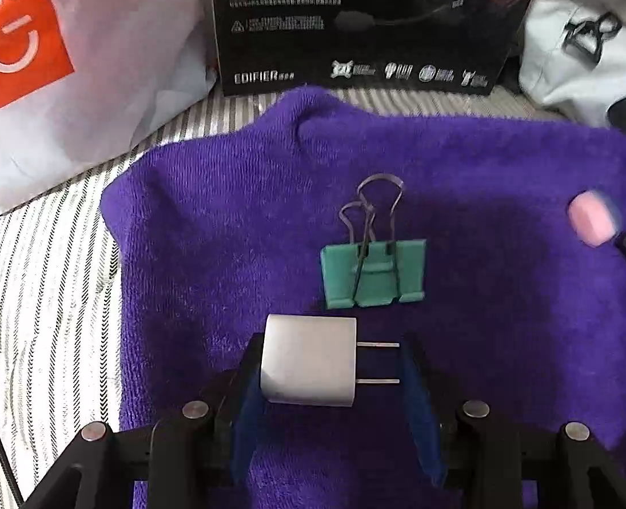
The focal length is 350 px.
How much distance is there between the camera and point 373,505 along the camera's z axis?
107mm

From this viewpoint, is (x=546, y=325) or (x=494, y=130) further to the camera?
(x=494, y=130)

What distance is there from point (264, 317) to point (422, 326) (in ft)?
0.218

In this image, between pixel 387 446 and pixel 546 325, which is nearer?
pixel 387 446

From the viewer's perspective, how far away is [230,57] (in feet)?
0.631

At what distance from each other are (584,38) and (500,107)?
9.9 cm

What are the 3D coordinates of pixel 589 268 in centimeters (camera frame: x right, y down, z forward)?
(16.2, 0.9, 16.0)

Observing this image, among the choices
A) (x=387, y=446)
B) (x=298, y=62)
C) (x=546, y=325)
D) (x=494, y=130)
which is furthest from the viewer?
(x=298, y=62)

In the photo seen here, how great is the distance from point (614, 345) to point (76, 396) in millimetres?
277

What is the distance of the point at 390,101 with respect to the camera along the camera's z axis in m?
0.227

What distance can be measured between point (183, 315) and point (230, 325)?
0.068 ft

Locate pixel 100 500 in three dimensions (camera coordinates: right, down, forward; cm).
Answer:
(-4.2, 4.7, 4.6)

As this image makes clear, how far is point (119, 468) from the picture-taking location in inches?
2.40

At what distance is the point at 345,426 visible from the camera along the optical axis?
122 mm

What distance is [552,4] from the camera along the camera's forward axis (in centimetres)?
17.1

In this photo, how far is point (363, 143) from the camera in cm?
15.9

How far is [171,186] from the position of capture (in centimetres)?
14.4

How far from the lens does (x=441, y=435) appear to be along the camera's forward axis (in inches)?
2.56

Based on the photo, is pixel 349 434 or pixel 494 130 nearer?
pixel 349 434

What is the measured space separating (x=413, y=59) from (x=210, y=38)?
13.8 centimetres

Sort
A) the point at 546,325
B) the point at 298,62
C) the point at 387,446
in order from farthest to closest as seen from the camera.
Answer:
the point at 298,62 → the point at 546,325 → the point at 387,446

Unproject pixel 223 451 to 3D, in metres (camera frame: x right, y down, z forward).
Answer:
(-0.019, 0.042, 0.064)

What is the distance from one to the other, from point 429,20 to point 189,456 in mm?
247
